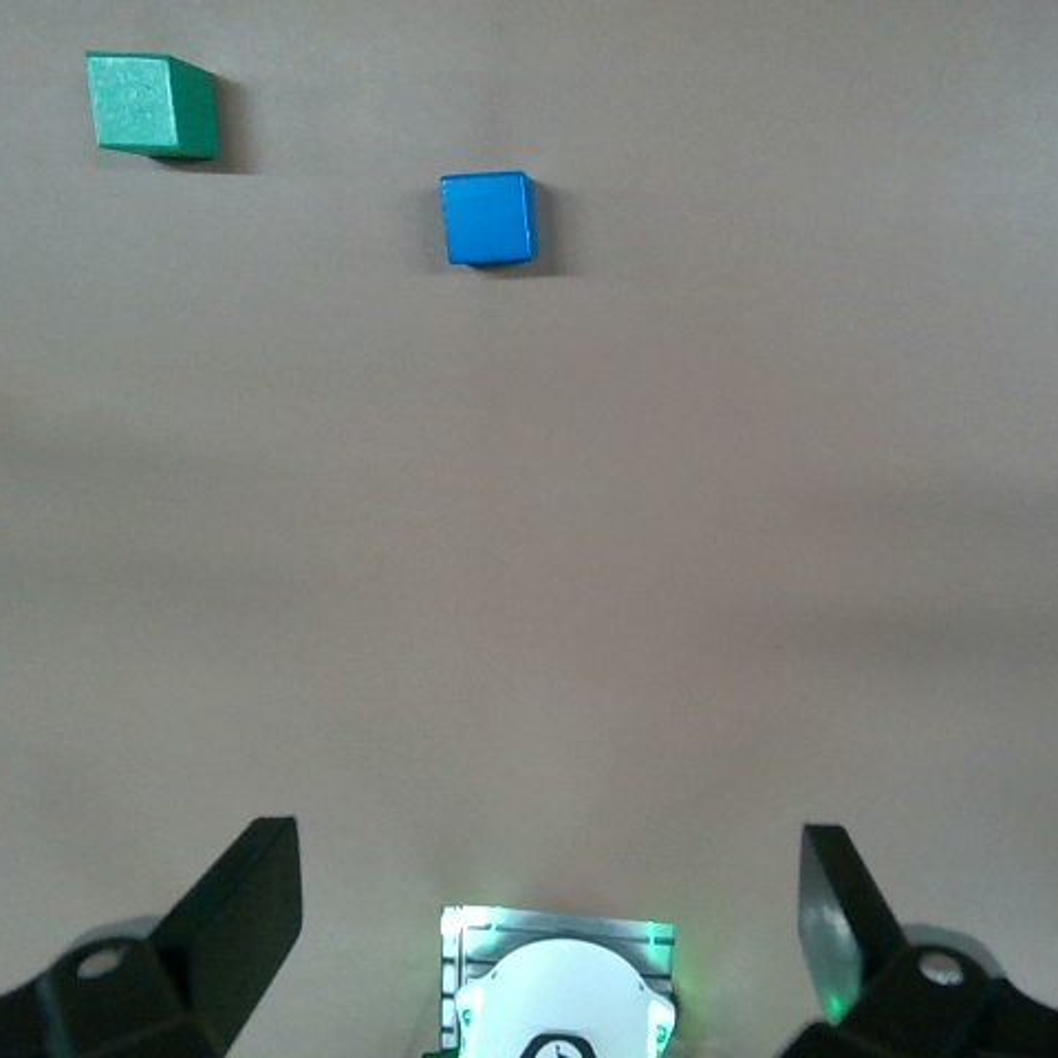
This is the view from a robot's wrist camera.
Side to side, the width of the deep-blue cube is about 5 centimetres.
The distance between the lens and the deep-blue cube is 50 centimetres.
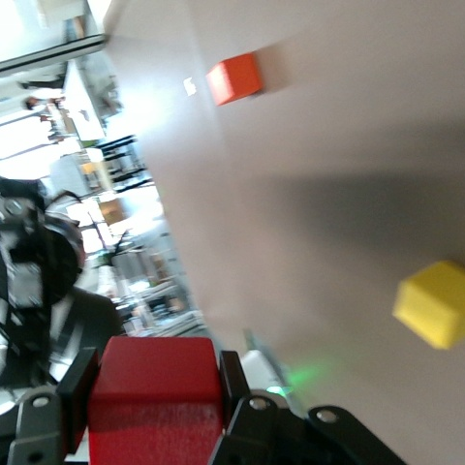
Side to side, the width of the orange block located at (234, 79) is about 7 centimetres.
The distance between the lens and the orange block located at (234, 79) is 48 centimetres.
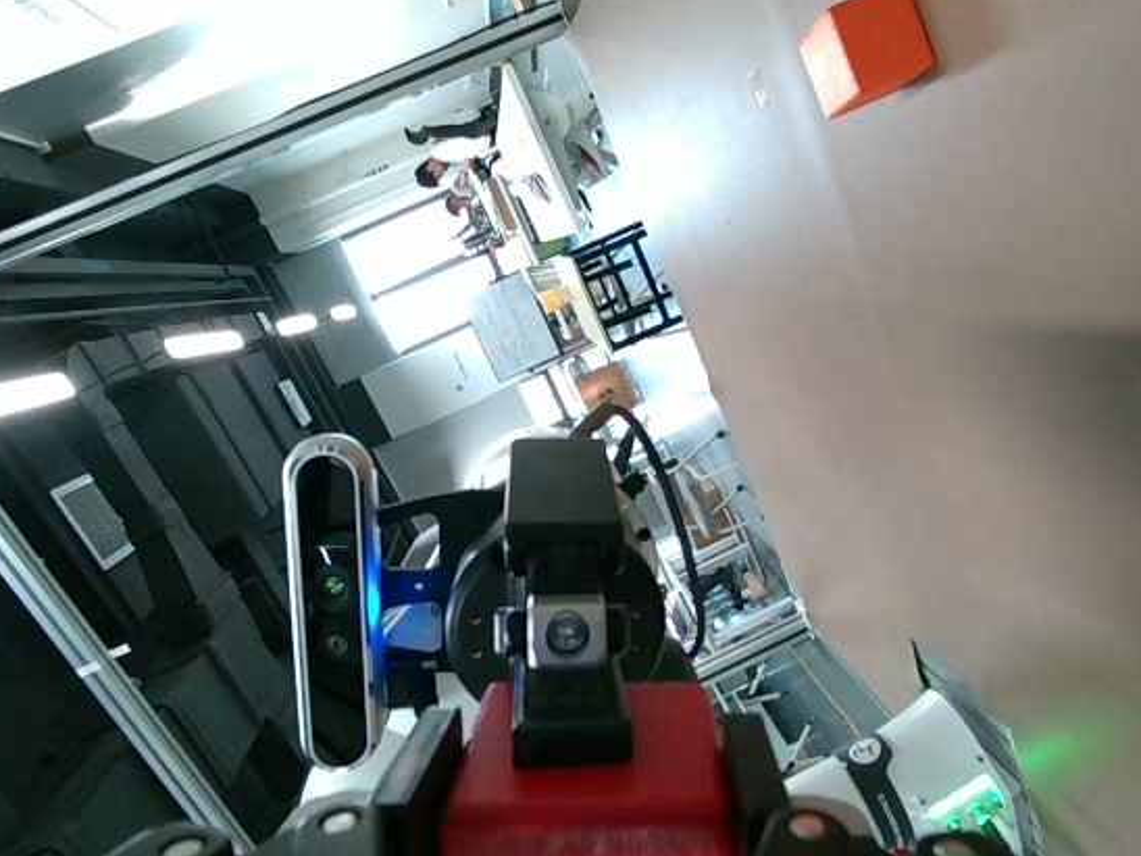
The distance between the lens and the orange block is 42 centimetres.
